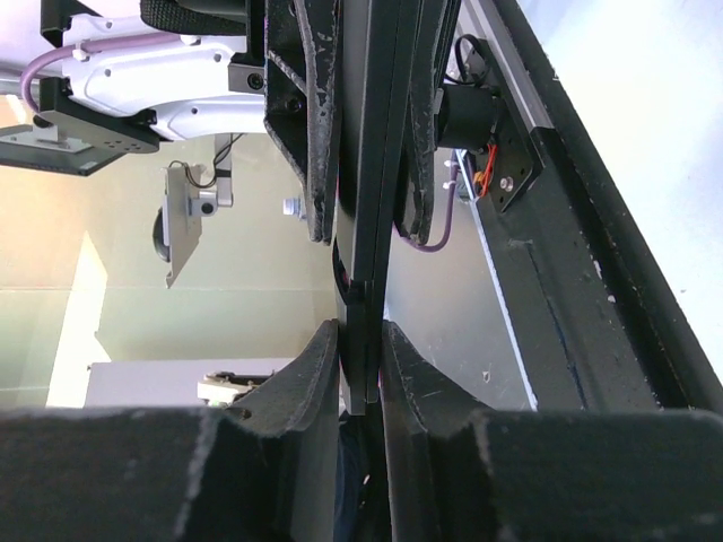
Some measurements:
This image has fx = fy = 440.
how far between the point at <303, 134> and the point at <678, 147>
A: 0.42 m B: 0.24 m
B
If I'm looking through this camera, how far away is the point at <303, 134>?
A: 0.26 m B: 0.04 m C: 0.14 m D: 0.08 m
C
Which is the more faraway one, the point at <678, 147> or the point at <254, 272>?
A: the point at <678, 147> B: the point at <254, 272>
B
